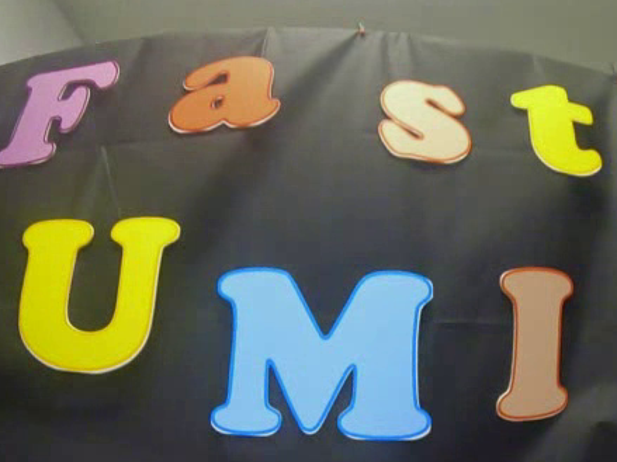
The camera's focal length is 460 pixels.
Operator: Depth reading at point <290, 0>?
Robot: Looking through the camera, point <290, 0> is about 191.2 centimeters away.
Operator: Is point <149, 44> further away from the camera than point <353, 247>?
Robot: yes
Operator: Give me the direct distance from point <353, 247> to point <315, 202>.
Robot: In the real scene, point <353, 247> and point <315, 202> are separated by 11.0 centimeters, point to point.
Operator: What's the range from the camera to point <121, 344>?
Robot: Judging by eye, point <121, 344> is 66.4 centimeters from the camera.
